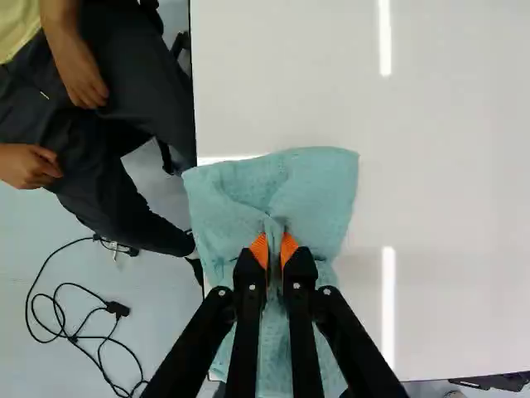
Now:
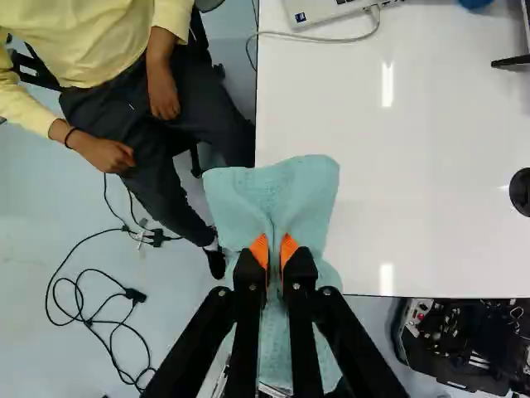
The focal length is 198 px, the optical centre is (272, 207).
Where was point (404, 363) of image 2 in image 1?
hidden
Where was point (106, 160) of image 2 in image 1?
[17, 173]
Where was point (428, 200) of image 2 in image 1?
[494, 227]
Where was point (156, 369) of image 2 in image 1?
[149, 380]
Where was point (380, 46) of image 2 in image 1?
out of view
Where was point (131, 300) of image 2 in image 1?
[114, 314]
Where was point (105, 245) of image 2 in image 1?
[78, 256]
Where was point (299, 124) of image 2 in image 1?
[268, 104]
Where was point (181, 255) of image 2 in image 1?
[162, 265]
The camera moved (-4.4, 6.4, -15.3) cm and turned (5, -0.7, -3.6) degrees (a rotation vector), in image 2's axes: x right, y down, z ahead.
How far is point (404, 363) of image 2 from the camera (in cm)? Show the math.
Same point in image 1: hidden, so can't triangulate
Depth by eye ≈ 100.2 cm
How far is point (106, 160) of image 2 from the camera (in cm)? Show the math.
Same point in image 1: (17, 173)
Lens distortion: too large to triangulate
Depth by eye ≈ 53.3 cm
